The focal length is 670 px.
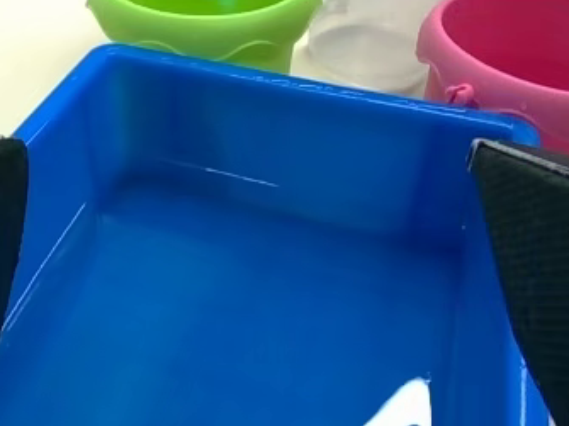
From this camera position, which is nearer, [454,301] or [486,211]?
[486,211]

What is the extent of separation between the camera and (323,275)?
294 mm

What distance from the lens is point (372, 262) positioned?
30.3 cm

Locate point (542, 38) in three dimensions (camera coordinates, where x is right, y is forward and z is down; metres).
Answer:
(0.135, 0.360, -0.093)

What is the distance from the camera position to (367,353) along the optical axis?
26.3 centimetres

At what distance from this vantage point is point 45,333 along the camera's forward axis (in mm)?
254

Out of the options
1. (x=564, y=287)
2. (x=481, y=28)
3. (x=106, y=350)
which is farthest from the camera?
(x=481, y=28)

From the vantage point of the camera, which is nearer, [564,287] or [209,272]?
[564,287]

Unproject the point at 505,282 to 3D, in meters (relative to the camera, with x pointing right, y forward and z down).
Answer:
(0.029, 0.092, 0.009)

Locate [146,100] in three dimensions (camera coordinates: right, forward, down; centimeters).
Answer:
(-6.4, 29.8, -5.2)

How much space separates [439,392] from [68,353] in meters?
0.141

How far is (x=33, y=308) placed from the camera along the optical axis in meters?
0.262

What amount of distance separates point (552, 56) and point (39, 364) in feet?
0.982

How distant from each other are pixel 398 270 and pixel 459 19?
137 millimetres

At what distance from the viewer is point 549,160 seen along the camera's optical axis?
8.3 cm

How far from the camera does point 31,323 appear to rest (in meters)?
0.256

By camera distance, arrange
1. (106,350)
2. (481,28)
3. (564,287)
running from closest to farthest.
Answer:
(564,287) < (106,350) < (481,28)

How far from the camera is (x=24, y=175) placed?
0.091 metres

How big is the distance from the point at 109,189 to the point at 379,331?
0.467 ft

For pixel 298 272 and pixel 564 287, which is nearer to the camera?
pixel 564 287

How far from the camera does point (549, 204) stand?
0.267ft

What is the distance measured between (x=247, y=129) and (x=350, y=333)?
0.327 ft

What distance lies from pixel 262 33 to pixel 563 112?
0.438 ft
